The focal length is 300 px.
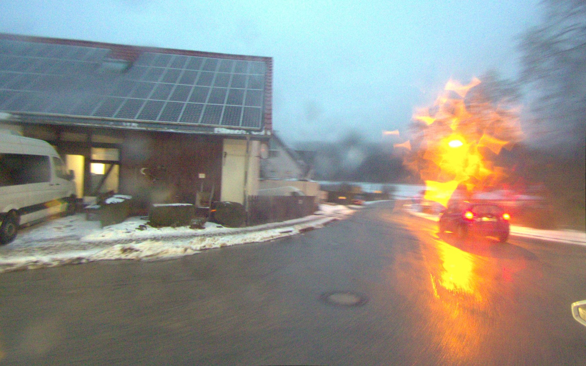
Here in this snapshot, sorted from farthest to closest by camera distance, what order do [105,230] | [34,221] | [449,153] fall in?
[449,153], [34,221], [105,230]

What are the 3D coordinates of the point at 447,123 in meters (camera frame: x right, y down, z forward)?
(15.43, -6.00, 30.36)

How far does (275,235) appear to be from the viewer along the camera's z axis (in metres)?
11.0

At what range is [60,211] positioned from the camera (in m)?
10.3

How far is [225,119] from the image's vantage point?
12.1 metres

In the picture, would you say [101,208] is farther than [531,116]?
No

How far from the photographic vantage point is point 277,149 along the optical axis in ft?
153

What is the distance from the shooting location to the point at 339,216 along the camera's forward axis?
20.5 m

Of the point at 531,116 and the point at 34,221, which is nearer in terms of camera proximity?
the point at 34,221

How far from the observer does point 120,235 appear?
8.80 meters

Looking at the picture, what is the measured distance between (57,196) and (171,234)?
4.12m

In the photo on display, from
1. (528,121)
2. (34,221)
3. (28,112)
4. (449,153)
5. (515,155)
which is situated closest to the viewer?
(34,221)

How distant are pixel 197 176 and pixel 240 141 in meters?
2.25

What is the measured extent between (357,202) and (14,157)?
46383 mm

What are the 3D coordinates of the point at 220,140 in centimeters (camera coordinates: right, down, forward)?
(-309, -179, 1248)

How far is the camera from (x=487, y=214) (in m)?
10.9

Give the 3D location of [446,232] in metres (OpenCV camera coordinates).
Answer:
(6.58, 1.97, 13.06)

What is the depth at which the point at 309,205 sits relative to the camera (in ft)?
64.2

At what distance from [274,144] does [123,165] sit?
116 ft

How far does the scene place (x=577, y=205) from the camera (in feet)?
49.5

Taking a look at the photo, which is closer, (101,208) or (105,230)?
(105,230)

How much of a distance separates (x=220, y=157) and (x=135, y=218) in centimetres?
403

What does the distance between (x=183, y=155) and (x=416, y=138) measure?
23.5m
